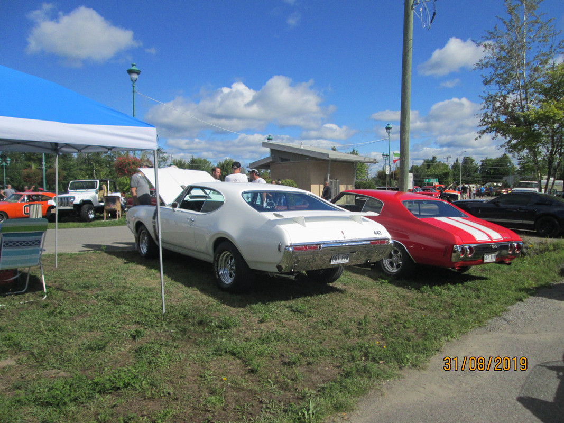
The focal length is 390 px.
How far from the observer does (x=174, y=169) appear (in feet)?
30.9

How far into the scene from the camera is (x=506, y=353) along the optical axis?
12.5 ft

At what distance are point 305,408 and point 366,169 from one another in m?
58.7

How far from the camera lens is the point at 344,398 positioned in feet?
9.51

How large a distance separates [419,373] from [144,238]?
239 inches

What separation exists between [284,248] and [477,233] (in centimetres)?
340

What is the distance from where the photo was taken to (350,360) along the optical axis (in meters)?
3.56

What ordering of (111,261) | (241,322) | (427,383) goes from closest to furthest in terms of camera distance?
(427,383) < (241,322) < (111,261)

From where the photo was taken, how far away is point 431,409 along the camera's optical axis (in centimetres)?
286

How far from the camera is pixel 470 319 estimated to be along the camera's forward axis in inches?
183

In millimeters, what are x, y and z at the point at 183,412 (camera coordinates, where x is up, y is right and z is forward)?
(-1384, -677, 2703)

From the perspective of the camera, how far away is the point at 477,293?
5.70m

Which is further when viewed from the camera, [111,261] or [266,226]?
[111,261]

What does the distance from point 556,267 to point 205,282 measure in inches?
261

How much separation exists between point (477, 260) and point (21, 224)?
21.2 feet

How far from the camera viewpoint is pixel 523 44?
52.9 feet

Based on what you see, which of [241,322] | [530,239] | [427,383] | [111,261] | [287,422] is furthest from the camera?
[530,239]

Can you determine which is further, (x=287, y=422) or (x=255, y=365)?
(x=255, y=365)

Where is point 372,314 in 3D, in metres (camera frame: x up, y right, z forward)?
(-1.26, 1.11, 4.81)

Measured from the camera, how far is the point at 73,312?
15.0 feet

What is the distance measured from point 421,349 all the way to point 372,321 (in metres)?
0.83

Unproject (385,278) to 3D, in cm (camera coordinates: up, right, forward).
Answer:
(-114, 175, 668)

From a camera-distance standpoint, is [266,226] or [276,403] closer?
[276,403]
